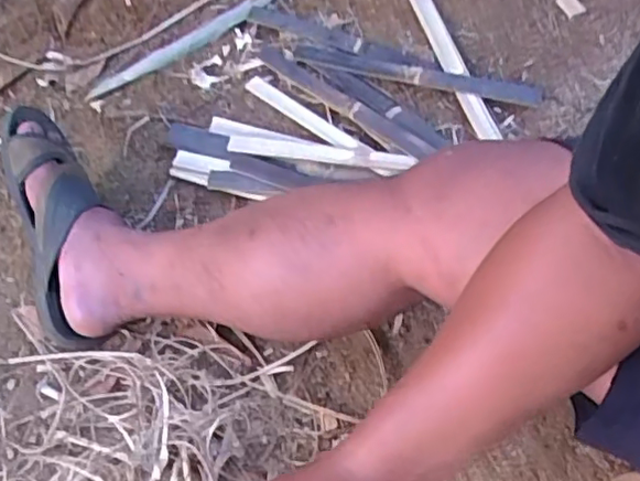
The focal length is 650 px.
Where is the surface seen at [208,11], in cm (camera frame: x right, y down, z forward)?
(-15.7, -32.1, 97.5)

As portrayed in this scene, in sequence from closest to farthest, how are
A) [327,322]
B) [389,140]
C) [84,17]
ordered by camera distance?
[327,322] → [389,140] → [84,17]

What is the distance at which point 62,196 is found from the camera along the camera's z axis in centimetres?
70.0

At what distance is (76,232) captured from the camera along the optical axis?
677 millimetres

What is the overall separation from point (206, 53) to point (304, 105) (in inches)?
6.71

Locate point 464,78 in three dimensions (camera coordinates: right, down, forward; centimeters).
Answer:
(18.6, -20.3, 85.2)

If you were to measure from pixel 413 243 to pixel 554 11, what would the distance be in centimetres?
57.6

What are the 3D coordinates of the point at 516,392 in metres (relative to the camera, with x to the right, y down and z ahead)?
(0.118, 0.092, 0.381)

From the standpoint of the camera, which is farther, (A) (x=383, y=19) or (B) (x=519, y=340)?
(A) (x=383, y=19)

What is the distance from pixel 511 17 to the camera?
92.0 cm

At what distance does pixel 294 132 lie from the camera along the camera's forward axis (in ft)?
2.74

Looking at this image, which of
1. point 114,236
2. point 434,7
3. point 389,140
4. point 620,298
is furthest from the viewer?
point 434,7

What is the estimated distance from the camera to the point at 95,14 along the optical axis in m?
1.00

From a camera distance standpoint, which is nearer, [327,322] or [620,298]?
[620,298]

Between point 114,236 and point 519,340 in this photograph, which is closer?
point 519,340

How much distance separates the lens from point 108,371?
0.70 m

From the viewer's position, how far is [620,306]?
14.23 inches

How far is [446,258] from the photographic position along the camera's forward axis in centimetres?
48.5

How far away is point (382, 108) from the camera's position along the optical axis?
2.748 feet

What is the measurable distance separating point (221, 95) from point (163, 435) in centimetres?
45.7

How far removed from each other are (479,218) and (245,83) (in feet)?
1.66

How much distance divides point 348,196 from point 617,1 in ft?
1.96

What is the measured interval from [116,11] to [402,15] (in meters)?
0.41
